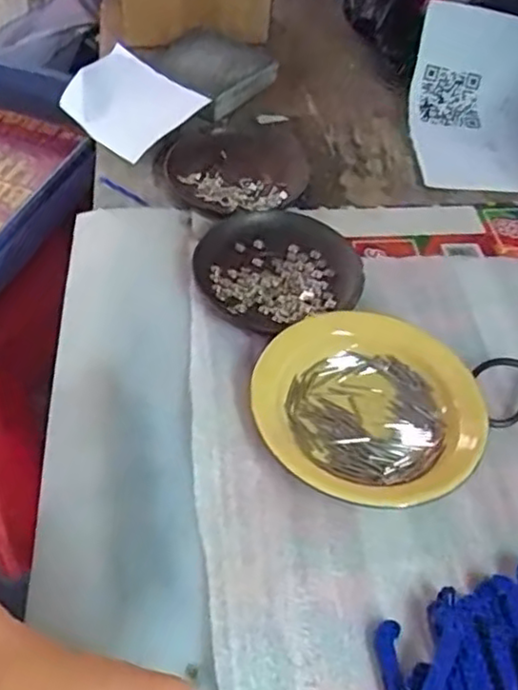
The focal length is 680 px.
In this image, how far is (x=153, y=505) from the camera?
370 mm

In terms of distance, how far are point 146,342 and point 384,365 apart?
0.155 metres

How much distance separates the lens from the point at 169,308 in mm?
457

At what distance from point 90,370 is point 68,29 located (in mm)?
690

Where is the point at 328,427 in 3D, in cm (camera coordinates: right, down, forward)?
(4.1, 4.9, 41.3)

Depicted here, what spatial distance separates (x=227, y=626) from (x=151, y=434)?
118 millimetres

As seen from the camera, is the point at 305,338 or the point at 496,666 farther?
the point at 305,338

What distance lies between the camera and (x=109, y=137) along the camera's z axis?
586mm

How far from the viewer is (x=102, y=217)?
519 mm

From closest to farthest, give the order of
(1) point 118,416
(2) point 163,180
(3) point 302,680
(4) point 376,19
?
1. (3) point 302,680
2. (1) point 118,416
3. (2) point 163,180
4. (4) point 376,19

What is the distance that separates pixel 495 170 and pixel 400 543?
38.3 cm

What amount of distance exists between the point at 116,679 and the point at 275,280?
11.74 inches

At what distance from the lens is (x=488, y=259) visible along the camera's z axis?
1.713 ft

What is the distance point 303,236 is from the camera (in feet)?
1.665

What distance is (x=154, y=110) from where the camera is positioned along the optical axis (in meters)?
0.603

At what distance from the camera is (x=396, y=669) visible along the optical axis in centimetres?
32.8

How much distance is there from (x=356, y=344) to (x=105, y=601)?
0.219 meters

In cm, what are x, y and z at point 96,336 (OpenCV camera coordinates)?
(-10.8, -0.6, 45.0)

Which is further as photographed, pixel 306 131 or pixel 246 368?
pixel 306 131

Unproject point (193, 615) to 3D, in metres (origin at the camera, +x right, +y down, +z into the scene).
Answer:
(-0.032, 0.130, 0.333)

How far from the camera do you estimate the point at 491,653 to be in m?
0.329

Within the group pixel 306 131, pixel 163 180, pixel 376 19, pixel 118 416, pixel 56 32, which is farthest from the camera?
pixel 56 32

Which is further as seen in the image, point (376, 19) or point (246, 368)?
point (376, 19)
